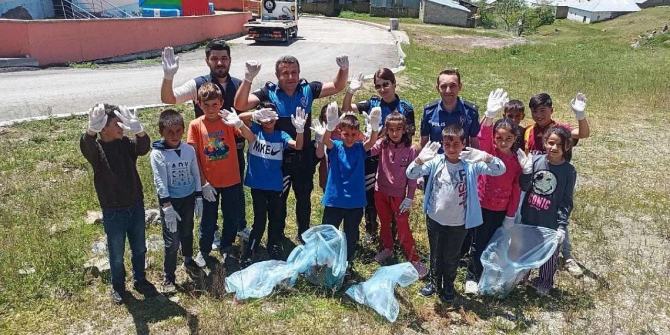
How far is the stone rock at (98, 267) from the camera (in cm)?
394.9
